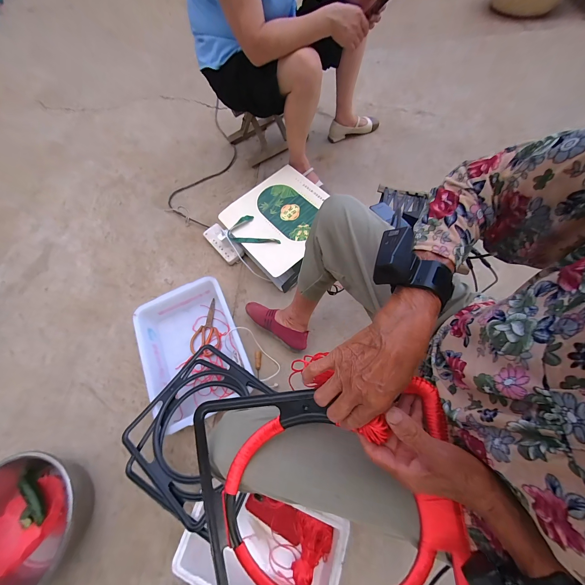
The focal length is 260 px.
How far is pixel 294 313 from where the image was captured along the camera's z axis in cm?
75.5

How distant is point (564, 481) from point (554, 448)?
0.02 metres

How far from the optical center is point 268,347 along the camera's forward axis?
844 millimetres

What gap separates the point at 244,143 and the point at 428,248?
126.2cm

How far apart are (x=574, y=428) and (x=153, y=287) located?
1.11 meters

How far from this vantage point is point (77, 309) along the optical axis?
99.2cm

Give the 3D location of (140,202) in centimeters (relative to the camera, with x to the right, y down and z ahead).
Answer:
(-73.0, -43.4, 123.3)

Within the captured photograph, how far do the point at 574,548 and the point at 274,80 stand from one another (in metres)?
1.05

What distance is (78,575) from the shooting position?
672mm

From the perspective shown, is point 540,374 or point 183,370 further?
point 183,370

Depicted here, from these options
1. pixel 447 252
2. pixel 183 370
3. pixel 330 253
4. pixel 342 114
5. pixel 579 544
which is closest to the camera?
pixel 579 544

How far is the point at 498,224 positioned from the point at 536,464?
0.24 metres

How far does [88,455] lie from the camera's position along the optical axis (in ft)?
2.50

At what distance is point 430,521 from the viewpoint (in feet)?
1.02

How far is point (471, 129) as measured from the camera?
3.804ft

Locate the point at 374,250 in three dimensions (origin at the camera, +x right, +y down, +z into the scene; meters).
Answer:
(0.155, -0.080, 0.483)

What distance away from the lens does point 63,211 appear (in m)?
1.23

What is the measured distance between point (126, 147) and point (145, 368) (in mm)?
1195

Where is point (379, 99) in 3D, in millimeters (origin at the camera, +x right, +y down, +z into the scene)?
(427, -948, 1262)

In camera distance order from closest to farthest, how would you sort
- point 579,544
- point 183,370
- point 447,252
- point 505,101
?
point 579,544 → point 447,252 → point 183,370 → point 505,101

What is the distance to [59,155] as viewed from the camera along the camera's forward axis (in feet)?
4.33

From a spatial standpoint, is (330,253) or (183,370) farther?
(183,370)

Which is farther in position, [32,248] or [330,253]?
[32,248]
